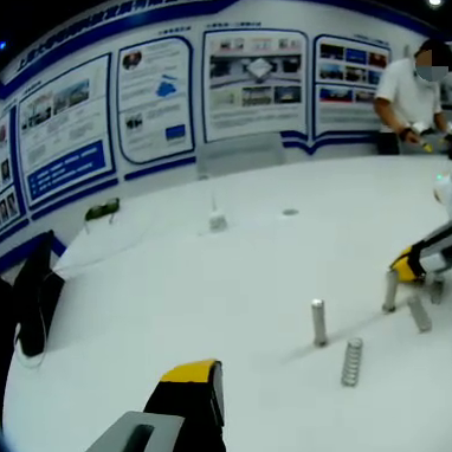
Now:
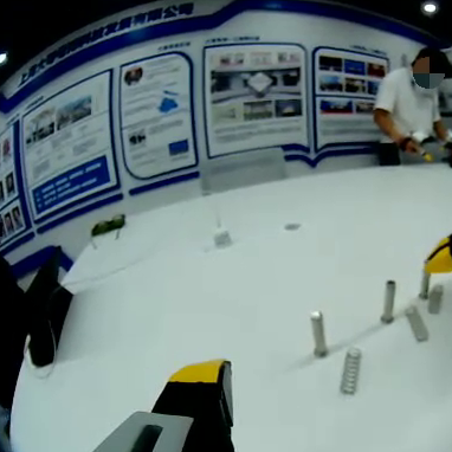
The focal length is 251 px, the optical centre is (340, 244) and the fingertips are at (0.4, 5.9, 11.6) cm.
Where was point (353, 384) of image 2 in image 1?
[355, 376]
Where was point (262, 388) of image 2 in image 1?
[258, 380]
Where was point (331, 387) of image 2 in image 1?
[332, 378]
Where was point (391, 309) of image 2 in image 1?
[392, 298]
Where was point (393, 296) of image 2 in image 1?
[395, 284]
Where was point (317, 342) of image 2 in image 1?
[317, 331]
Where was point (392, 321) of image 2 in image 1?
[394, 310]
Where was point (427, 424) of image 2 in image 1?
[430, 419]
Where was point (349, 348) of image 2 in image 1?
[350, 338]
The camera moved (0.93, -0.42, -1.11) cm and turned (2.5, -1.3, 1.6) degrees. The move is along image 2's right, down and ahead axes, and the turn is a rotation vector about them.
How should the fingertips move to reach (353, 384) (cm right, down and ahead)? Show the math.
Same point in image 1: (355, 376)
Lens distortion: large, but it has little effect on this depth
Corrected for the turn = (355, 376) rotated by (-2.5, 1.3, -1.6) degrees = (365, 390)
Disparity in x = 365 - 353 = 12 px
Pixels from centre = 365 - 340 = 25 px
Depth = (focal length × move right - pixels from centre × move ahead) / disparity = (251 × 0.93 - 25 × (-1.11)) / 12 = (233.43 - (-27.75)) / 12 = 261.18 / 12 = 21.8 cm
Right of the camera ≈ 1.2 cm
Down from the camera ≈ 13.8 cm
Offset = (right, down, depth) - fingertips = (1.2, 13.8, 21.8) - (0.4, 5.9, 11.6) = (0.8, 7.9, 10.2) cm
Would closing now pinch that exact spot? no
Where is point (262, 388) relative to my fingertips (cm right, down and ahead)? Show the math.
Same point in image 1: (258, 380)
Lens distortion: too large to triangulate
Estimated depth ≈ 21.5 cm
Right of the camera ≈ -8.0 cm
Down from the camera ≈ 14.6 cm
Offset = (right, down, depth) - fingertips = (-8.0, 14.6, 21.5) - (0.4, 5.9, 11.6) = (-8.4, 8.7, 9.9) cm
Would closing now pinch that exact spot? no
